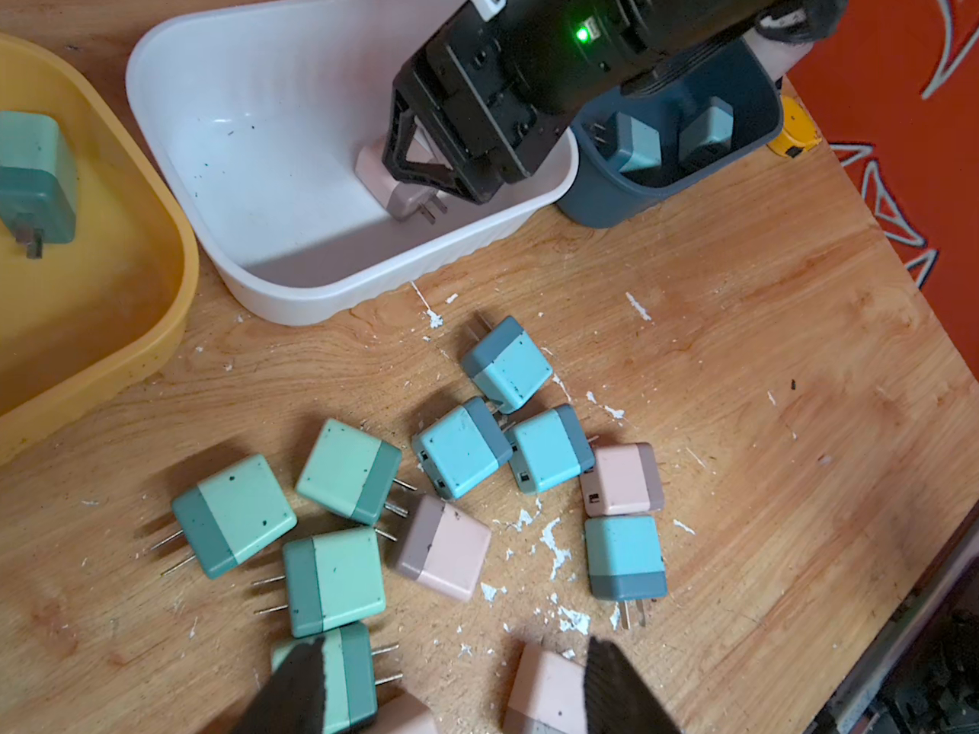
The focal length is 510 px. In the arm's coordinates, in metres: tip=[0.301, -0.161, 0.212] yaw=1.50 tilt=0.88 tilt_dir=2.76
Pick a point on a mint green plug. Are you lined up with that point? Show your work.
Mint green plug: pixel (353, 676)
Where the gripper would land if it went straight down: (328, 614)
Offset right in the picture ~ 0.014 m
Offset up in the picture ~ -0.025 m
Picture right, in the arm's axes = (cos(yaw), sin(yaw)) = (cos(1.50), sin(1.50)) = (0.071, 0.997)
Picture up, in the arm's axes = (-sin(yaw), cos(yaw)) = (-0.997, 0.071)
Move = offset right * picture right + offset up * picture up = 0.014 * (0.071, 0.997) + (-0.025) * (-0.997, 0.071) = (0.026, 0.012) m
Target = tip + move = (0.301, -0.161) + (0.026, 0.012) = (0.327, -0.149) m
Distance to move = sqrt(0.026**2 + 0.012**2) = 0.029 m
Lined up (within 0.02 m)? 0.029 >= 0.02, so no
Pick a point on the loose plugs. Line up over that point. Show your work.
Loose plugs: pixel (462, 448)
Where the gripper would land if it went straight down: (328, 614)
Offset right in the picture ~ 0.069 m
Offset up in the picture ~ 0.081 m
Picture right, in the arm's axes = (cos(yaw), sin(yaw)) = (cos(1.50), sin(1.50)) = (0.071, 0.997)
Picture up, in the arm's axes = (-sin(yaw), cos(yaw)) = (-0.997, 0.071)
Move = offset right * picture right + offset up * picture up = 0.069 * (0.071, 0.997) + 0.081 * (-0.997, 0.071) = (-0.076, 0.075) m
Target = tip + move = (0.301, -0.161) + (-0.076, 0.075) = (0.225, -0.086) m
Distance to move = sqrt((-0.076)**2 + 0.075**2) = 0.107 m
Already lined up (within 0.02 m)? 0.107 >= 0.02, so no
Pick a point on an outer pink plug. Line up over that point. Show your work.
Outer pink plug: pixel (548, 697)
Where the gripper would land if it went straight down: (328, 614)
Offset right in the picture ~ 0.116 m
Offset up in the picture ~ -0.040 m
Picture right, in the arm's axes = (cos(yaw), sin(yaw)) = (cos(1.50), sin(1.50)) = (0.071, 0.997)
Picture up, in the arm's axes = (-sin(yaw), cos(yaw)) = (-0.997, 0.071)
Move = offset right * picture right + offset up * picture up = 0.116 * (0.071, 0.997) + (-0.040) * (-0.997, 0.071) = (0.048, 0.113) m
Target = tip + move = (0.301, -0.161) + (0.048, 0.113) = (0.349, -0.048) m
Distance to move = sqrt(0.048**2 + 0.113**2) = 0.123 m
Already lined up (within 0.02 m)? 0.123 >= 0.02, so no
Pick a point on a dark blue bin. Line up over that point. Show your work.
Dark blue bin: pixel (620, 202)
Where the gripper would land if it went straight down: (328, 614)
Offset right in the picture ~ 0.182 m
Offset up in the picture ~ 0.248 m
Picture right, in the arm's axes = (cos(yaw), sin(yaw)) = (cos(1.50), sin(1.50)) = (0.071, 0.997)
Picture up, in the arm's axes = (-sin(yaw), cos(yaw)) = (-0.997, 0.071)
Move = offset right * picture right + offset up * picture up = 0.182 * (0.071, 0.997) + 0.248 * (-0.997, 0.071) = (-0.234, 0.199) m
Target = tip + move = (0.301, -0.161) + (-0.234, 0.199) = (0.067, 0.038) m
Distance to move = sqrt((-0.234)**2 + 0.199**2) = 0.307 m
Already lined up (within 0.02 m)? 0.307 >= 0.02, so no
